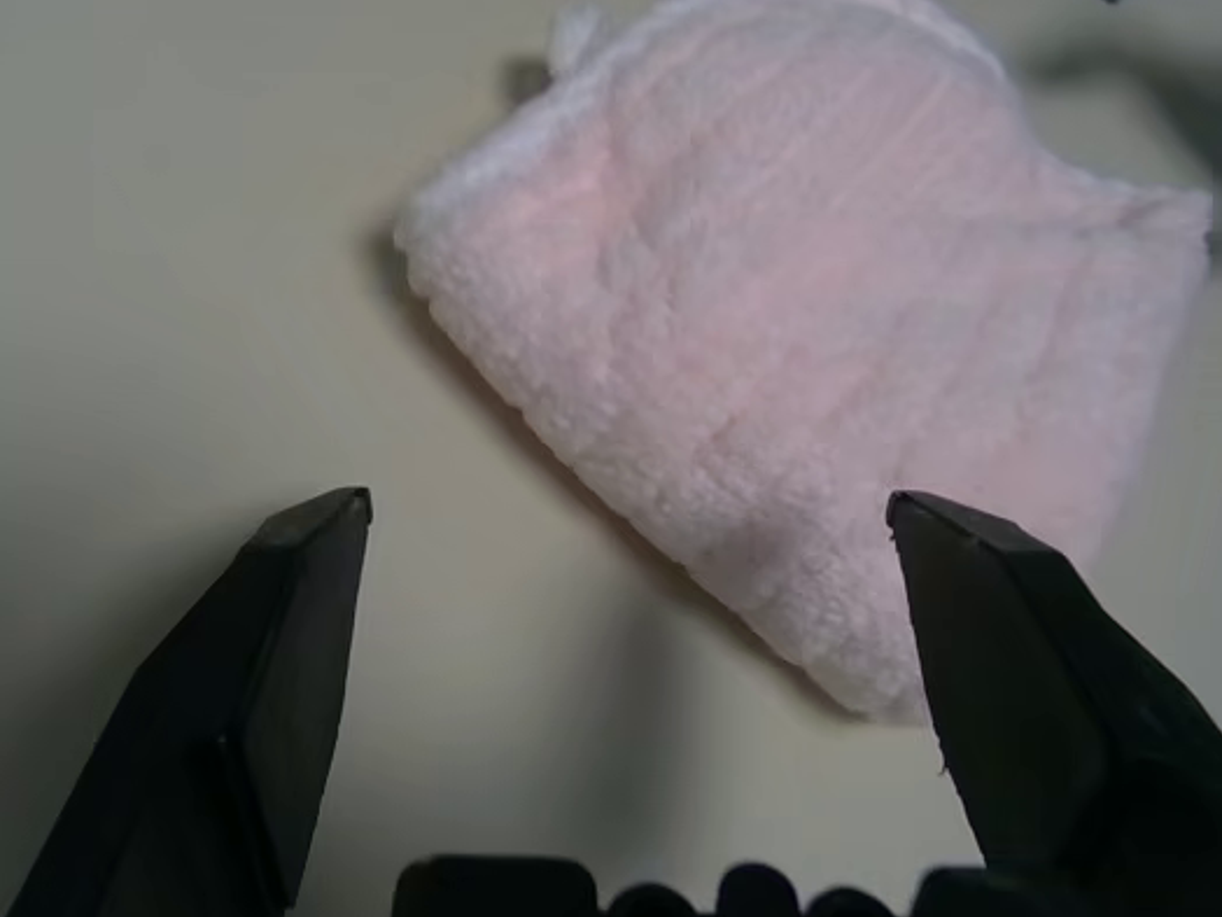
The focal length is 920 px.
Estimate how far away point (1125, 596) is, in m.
0.225
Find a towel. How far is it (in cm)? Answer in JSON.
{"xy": [822, 358], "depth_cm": 17.1}
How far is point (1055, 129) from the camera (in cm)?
32.4
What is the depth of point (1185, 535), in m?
0.246
